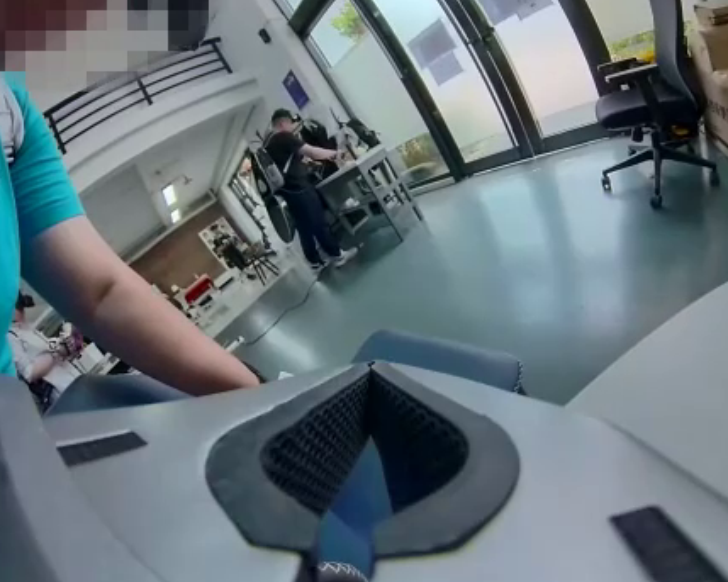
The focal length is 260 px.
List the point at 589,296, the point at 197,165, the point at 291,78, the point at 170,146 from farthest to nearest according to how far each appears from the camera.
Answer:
the point at 197,165, the point at 170,146, the point at 291,78, the point at 589,296

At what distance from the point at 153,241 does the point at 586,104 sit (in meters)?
7.540

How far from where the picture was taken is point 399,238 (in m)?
2.026

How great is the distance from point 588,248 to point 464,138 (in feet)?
5.390

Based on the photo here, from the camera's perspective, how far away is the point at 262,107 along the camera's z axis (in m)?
2.821

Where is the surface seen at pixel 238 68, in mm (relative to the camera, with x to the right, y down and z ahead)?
(-1802, -2911, 2472)

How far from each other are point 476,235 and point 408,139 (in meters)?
1.497

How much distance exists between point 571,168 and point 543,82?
0.716 meters

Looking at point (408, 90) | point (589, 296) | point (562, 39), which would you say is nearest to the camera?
point (589, 296)

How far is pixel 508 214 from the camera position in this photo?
1.417m

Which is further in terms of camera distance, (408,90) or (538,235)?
(408,90)

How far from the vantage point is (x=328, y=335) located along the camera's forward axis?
5.350 ft

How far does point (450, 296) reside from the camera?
1.247m

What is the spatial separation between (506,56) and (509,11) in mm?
353

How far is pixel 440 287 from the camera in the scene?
133.7 cm

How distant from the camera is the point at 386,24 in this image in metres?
1.478

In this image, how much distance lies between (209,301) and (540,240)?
539.0 centimetres

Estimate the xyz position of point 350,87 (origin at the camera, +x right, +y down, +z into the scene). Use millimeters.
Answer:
(-178, -2169, 2202)

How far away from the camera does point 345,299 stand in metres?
1.856

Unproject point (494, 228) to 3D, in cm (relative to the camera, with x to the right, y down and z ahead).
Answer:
(79.8, -36.0, 141.0)

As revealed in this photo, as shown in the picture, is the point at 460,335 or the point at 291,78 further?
the point at 291,78

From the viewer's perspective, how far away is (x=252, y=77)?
2466mm

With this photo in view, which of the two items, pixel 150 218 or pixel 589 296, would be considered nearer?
pixel 589 296
